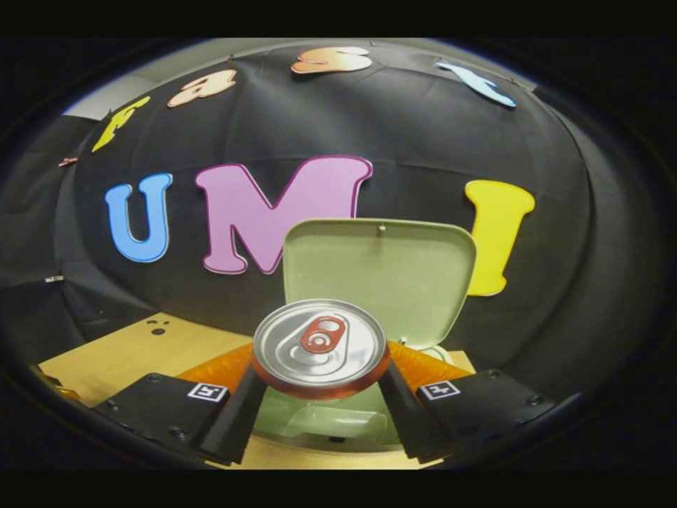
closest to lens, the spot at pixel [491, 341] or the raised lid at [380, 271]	the raised lid at [380, 271]
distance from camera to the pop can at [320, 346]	8.8 centimetres
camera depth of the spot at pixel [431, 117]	32.3 centimetres
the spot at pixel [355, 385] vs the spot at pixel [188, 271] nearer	the spot at pixel [355, 385]
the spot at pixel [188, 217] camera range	43.2 centimetres
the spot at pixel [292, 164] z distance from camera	37.8 centimetres
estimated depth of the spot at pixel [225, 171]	38.6 centimetres
